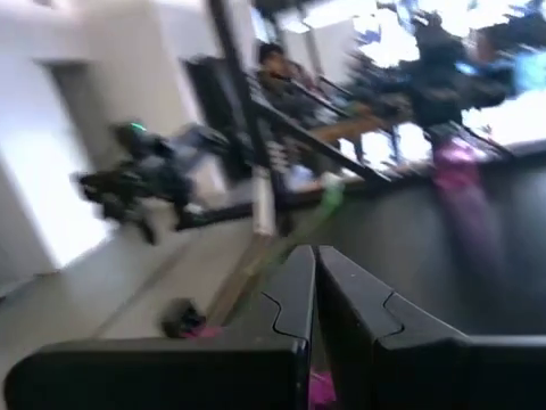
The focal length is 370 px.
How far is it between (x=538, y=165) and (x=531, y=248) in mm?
288

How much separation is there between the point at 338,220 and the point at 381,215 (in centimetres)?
6.9

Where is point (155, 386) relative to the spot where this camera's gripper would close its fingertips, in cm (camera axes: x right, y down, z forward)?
(-2.6, 0.0, -7.3)

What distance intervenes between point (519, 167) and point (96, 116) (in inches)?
174.39

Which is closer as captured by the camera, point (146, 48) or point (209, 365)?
point (209, 365)

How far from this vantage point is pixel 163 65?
13.116ft

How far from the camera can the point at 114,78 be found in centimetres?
409.6

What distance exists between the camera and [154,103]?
13.544 feet

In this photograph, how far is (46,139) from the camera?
368.2cm

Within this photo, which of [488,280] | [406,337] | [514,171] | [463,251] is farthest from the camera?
[514,171]

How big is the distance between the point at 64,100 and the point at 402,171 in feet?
13.572

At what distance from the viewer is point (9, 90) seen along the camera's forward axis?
3.425 meters

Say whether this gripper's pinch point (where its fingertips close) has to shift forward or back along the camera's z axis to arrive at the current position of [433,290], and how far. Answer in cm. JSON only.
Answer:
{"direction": "forward", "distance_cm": 26.1}

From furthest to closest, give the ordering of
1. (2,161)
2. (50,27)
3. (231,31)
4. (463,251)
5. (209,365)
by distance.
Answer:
(50,27) → (2,161) → (231,31) → (463,251) → (209,365)

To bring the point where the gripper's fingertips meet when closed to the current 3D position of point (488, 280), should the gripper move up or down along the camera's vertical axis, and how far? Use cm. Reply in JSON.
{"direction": "down", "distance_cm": 5.8}

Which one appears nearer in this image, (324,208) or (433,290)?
(433,290)

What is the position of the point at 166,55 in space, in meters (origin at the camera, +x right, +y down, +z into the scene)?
(-1.129, -1.592, 3.961)

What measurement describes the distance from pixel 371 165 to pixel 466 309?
1.492ft

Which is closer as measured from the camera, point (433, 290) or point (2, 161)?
point (433, 290)

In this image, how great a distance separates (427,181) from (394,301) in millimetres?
654

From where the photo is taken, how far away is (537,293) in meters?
0.327

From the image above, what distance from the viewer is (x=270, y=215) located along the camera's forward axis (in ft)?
2.346

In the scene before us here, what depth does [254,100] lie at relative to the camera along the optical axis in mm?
749

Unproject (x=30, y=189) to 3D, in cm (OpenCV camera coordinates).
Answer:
(-224.1, -14.2, 348.0)

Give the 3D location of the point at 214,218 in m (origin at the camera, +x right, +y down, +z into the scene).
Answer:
(-0.128, 0.028, 0.821)

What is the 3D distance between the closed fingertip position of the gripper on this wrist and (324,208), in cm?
56.6

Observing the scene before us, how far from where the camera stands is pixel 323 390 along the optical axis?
0.297m
